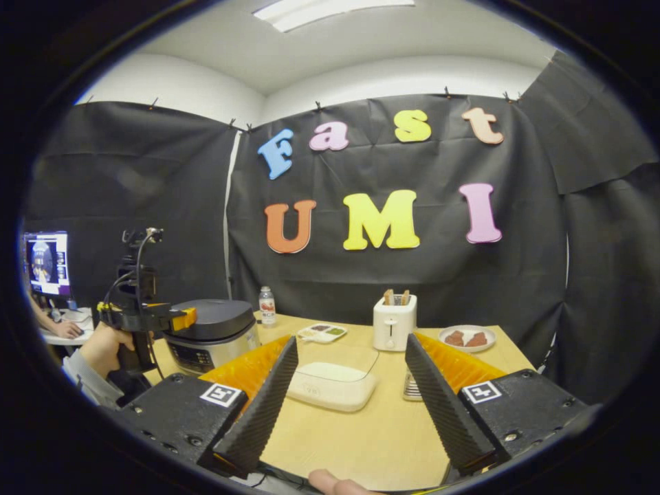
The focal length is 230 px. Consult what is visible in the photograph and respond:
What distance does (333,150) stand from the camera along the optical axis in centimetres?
110.4

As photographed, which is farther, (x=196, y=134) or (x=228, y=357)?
(x=196, y=134)

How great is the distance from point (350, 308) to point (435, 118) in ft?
4.090

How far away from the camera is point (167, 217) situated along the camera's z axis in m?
1.061

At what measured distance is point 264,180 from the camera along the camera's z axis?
48.71 inches

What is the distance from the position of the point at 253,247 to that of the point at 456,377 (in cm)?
122.4

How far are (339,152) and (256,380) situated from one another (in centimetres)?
120.0

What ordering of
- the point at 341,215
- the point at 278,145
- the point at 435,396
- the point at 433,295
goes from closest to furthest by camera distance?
the point at 435,396 → the point at 433,295 → the point at 341,215 → the point at 278,145

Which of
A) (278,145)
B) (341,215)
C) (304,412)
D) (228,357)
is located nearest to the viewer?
(304,412)

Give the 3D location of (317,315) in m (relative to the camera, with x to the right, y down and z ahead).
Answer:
(-0.063, 0.374, 1.025)

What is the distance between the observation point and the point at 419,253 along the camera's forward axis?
87.9cm

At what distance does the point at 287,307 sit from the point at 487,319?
0.962m

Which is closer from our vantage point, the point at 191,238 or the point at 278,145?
the point at 191,238

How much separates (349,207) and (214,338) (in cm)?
85.6

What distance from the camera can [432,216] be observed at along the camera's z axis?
34.53 inches

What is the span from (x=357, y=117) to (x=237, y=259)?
1.194 metres

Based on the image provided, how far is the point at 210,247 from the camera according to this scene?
1.159 meters

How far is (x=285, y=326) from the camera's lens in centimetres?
83.9

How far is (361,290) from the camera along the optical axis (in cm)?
96.2

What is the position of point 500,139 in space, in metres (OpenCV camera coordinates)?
(0.866, -0.655, 0.752)

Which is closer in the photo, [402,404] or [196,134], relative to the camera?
[402,404]

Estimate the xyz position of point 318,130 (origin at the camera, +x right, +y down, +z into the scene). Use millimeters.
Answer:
(-83, -795, 1151)

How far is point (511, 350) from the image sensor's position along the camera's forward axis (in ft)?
1.327
